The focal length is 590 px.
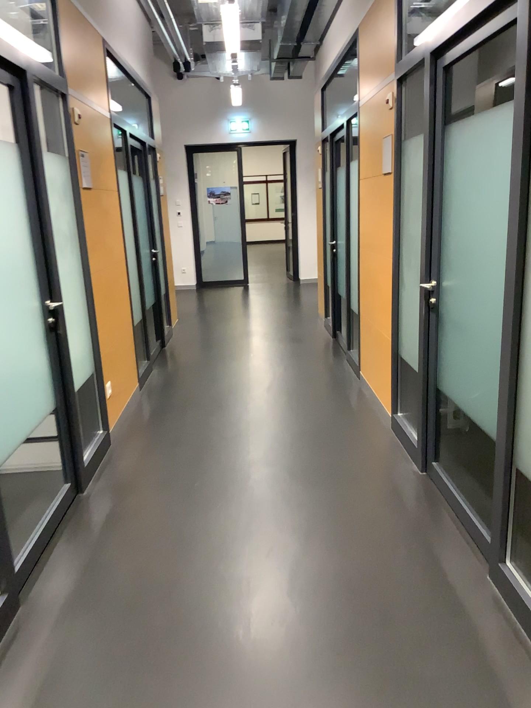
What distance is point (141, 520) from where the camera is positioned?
9.20ft

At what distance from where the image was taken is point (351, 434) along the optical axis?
3.70 meters

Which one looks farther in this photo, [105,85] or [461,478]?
[105,85]

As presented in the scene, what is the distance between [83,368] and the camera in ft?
11.2

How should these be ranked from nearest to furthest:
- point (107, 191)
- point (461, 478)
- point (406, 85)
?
1. point (461, 478)
2. point (406, 85)
3. point (107, 191)

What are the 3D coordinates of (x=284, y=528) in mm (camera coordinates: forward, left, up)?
(2664, -92, -818)

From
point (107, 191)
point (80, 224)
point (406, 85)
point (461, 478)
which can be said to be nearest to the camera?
point (461, 478)

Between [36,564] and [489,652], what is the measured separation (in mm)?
1765

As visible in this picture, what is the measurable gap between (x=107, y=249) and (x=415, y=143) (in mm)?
2069

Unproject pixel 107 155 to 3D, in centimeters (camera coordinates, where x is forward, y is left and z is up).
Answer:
(408, 108, 132)

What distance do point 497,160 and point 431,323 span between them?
1048 millimetres

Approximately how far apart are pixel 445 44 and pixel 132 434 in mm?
2838

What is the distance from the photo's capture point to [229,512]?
284 cm

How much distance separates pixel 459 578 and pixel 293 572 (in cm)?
63

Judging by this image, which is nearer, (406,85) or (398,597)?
(398,597)

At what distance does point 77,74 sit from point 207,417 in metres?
2.36

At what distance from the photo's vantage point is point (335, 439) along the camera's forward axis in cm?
363

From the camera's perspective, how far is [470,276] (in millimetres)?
2365

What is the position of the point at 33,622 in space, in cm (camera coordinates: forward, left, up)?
(213, 83, -99)

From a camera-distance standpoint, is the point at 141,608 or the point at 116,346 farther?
the point at 116,346

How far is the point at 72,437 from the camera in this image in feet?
9.80

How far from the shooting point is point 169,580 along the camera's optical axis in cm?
233

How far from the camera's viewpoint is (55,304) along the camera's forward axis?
2.81 m
